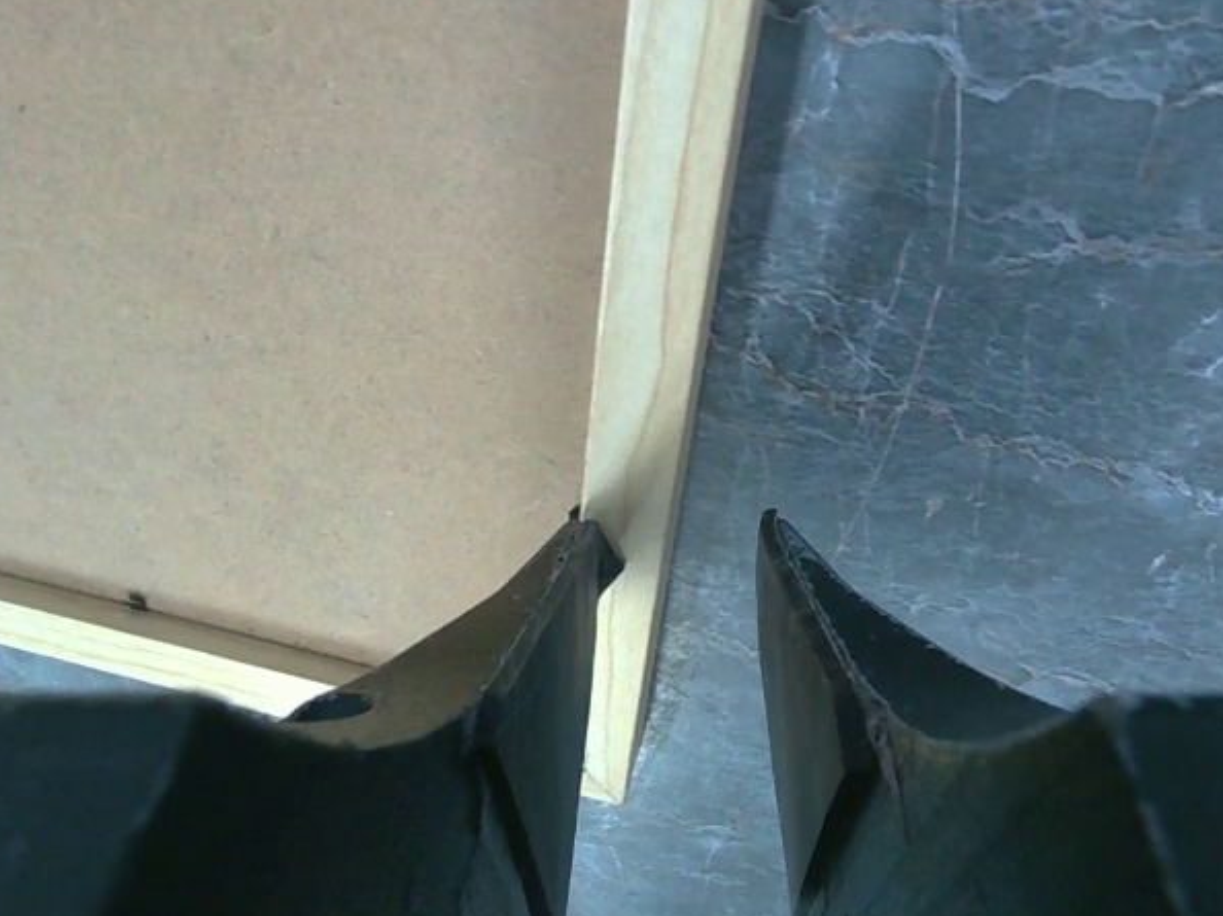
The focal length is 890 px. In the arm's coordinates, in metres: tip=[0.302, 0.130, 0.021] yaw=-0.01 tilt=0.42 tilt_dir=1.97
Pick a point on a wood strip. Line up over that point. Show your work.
Wood strip: at (692, 11)
Going straight down, the gripper lands at: (681, 520)
Gap right in the image ≈ 0.001 m
Gap up in the image ≈ 0.079 m
Image right, in the arm's axes = (cos(yaw), sin(yaw)) = (cos(-0.01), sin(-0.01)) = (1.000, -0.010)
Image up, in the arm's axes = (-sin(yaw), cos(yaw)) = (0.010, 1.000)
Move = gap right * image right + gap up * image up = 0.001 * (1.000, -0.010) + 0.079 * (0.010, 1.000) = (0.002, 0.079) m
Target = tip + move = (0.302, 0.130) + (0.002, 0.079) = (0.304, 0.209) m
Distance to move = sqrt(0.002^2 + 0.079^2) = 0.079 m
Lined up before the move (within 0.02 m)? 0.079 >= 0.02, so no
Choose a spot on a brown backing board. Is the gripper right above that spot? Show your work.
Brown backing board: at (219, 165)
Going straight down, the gripper lands at: (681, 520)
Gap right in the image ≈ -0.077 m
Gap up in the image ≈ 0.055 m
Image right, in the arm's axes = (cos(yaw), sin(yaw)) = (cos(-0.01), sin(-0.01)) = (1.000, -0.010)
Image up, in the arm's axes = (-sin(yaw), cos(yaw)) = (0.010, 1.000)
Move = gap right * image right + gap up * image up = -0.077 * (1.000, -0.010) + 0.055 * (0.010, 1.000) = (-0.076, 0.056) m
Target = tip + move = (0.302, 0.130) + (-0.076, 0.056) = (0.226, 0.186) m
Distance to move = sqrt((-0.076)^2 + 0.056^2) = 0.094 m
Lined up (within 0.02 m)? 0.094 >= 0.02, so no
